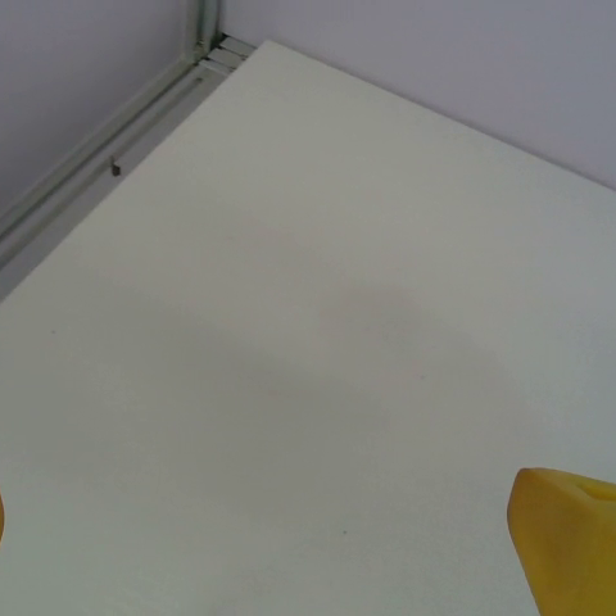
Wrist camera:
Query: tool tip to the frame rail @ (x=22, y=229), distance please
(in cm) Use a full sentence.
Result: The gap from the gripper tips to the frame rail @ (x=22, y=229) is around 39.9 centimetres.
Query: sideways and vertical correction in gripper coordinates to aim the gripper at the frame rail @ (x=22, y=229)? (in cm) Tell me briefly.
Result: Shift 20.3 centimetres left and 5.5 centimetres down.
